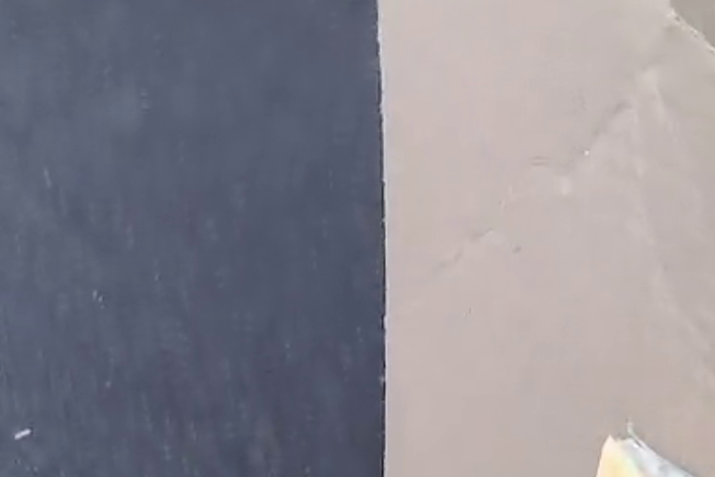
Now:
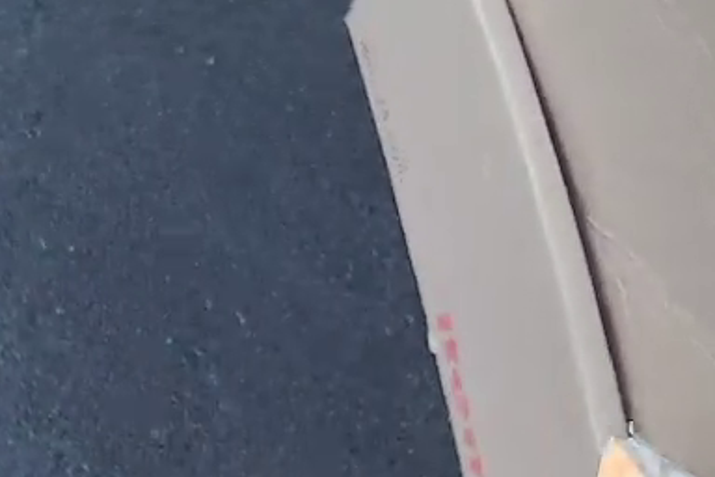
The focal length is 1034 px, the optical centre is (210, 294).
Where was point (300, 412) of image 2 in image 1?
out of view
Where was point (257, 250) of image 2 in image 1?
out of view
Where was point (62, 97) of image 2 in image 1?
out of view
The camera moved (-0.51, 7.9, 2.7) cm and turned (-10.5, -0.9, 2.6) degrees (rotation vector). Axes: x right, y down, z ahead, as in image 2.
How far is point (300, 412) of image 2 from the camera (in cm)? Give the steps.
Match in image 1: out of view, so can't triangulate
Estimated depth: about 23.3 cm
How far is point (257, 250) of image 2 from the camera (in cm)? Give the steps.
Match in image 1: out of view, so can't triangulate
Estimated depth: about 23.6 cm
